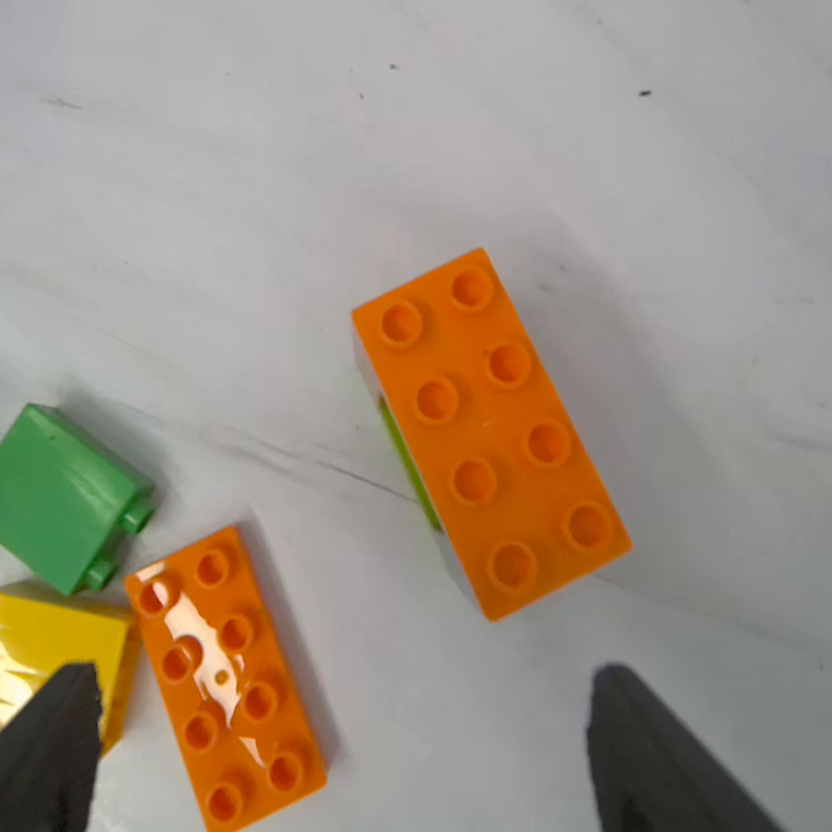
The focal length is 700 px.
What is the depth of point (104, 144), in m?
0.219
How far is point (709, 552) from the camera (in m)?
0.187
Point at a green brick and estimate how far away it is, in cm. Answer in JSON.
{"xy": [55, 496], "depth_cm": 18.2}
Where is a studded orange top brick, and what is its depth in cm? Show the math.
Position in the image: (520, 500)
Edge pixels: (415, 469), (560, 398)
Span in pixels = √((560 − 415)² + (469 − 398)²) = 161 px
Physical span ≈ 3.2 cm
Depth = focal length × physical span / span in pixels = 700 × 3.2 / 161 = 13.9 cm
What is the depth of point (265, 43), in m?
0.223
